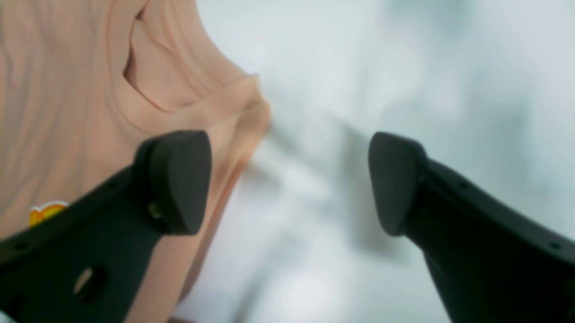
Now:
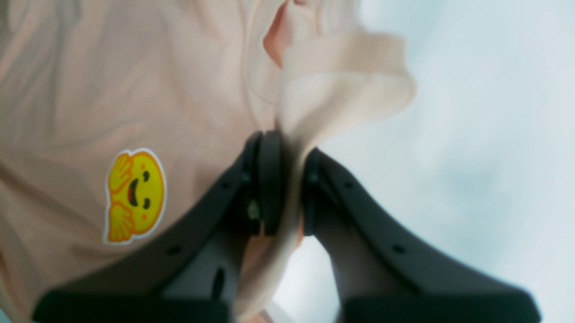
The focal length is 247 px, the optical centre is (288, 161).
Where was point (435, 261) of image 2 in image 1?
on the gripper
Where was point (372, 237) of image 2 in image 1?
on the gripper
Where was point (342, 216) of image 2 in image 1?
on the gripper
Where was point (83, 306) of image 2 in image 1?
on the gripper
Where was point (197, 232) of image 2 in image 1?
on the gripper
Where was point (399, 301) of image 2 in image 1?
on the gripper
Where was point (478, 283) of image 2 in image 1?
on the gripper
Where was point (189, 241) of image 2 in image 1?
on the gripper
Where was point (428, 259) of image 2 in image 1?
on the gripper
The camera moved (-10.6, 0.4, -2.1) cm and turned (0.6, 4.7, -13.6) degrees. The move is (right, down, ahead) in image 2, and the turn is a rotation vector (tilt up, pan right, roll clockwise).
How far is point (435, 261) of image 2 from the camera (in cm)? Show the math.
In image 1: it moves with the camera, so can't triangulate
Estimated depth ≈ 5.4 cm
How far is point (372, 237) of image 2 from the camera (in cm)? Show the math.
In image 1: it moves with the camera, so can't triangulate
Estimated depth ≈ 6.1 cm
